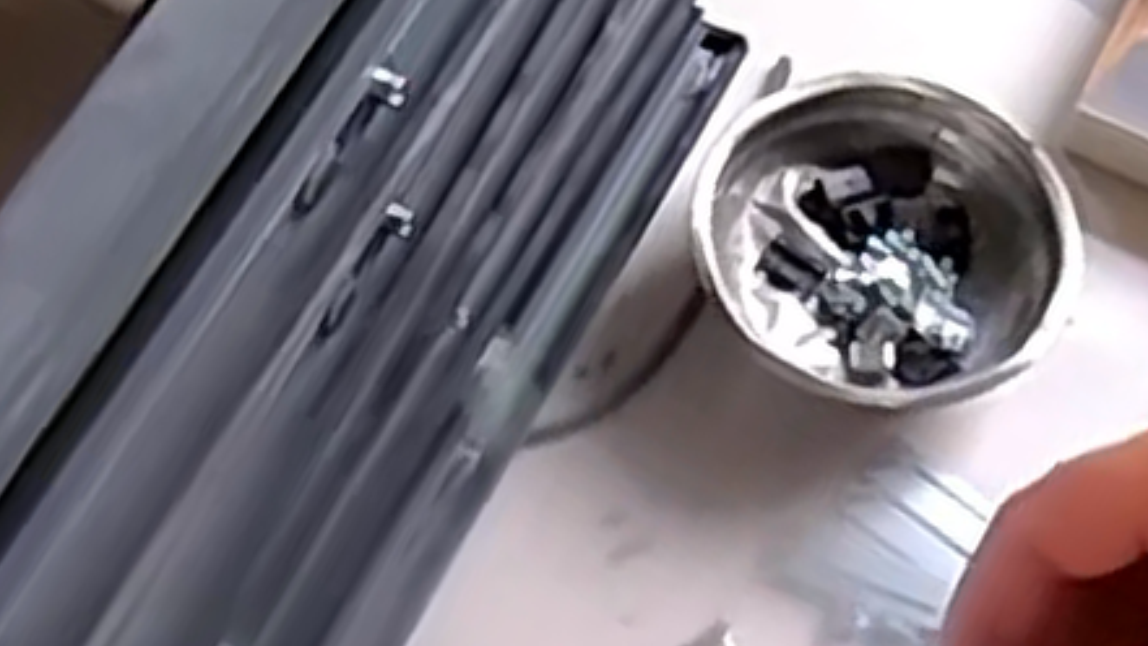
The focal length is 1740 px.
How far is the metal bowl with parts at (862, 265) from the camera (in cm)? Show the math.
Endpoints: (690, 242), (1082, 242)
Actual size: about 20.0 cm
Apparent size = 1082 - 690 = 392 px
Depth = focal length * actual size / apparent size = 1740 * 20.0 / 392 = 88.8 cm
